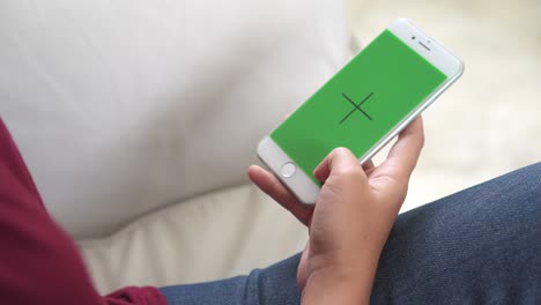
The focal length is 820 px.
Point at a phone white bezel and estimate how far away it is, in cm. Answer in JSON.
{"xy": [415, 44], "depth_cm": 53.3}
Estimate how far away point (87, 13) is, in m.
0.522
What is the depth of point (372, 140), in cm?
52.4
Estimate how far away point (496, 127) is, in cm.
64.3
